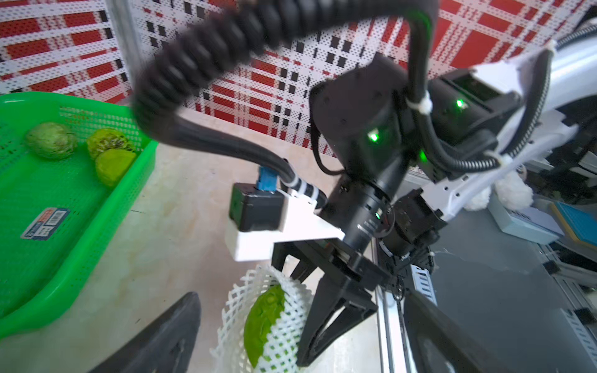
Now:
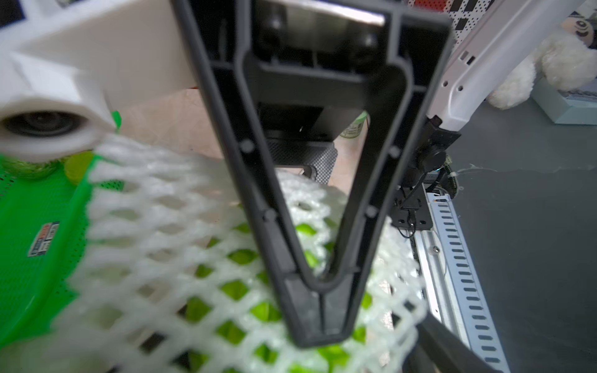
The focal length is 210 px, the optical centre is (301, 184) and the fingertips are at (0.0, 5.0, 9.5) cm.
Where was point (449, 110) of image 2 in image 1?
[449, 208]
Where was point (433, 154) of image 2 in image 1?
[431, 236]
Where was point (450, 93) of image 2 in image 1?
[450, 196]
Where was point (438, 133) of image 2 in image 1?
[437, 222]
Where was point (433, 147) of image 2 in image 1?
[431, 231]
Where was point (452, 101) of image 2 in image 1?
[451, 202]
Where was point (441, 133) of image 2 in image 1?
[439, 221]
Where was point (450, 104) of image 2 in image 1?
[449, 204]
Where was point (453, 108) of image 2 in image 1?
[451, 206]
